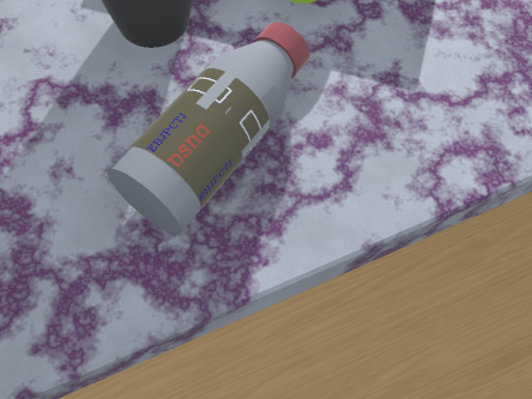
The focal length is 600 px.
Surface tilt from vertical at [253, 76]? 72°
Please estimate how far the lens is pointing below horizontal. 65°
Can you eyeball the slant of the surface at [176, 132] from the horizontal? 5°
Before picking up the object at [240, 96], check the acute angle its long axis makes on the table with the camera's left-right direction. 54°
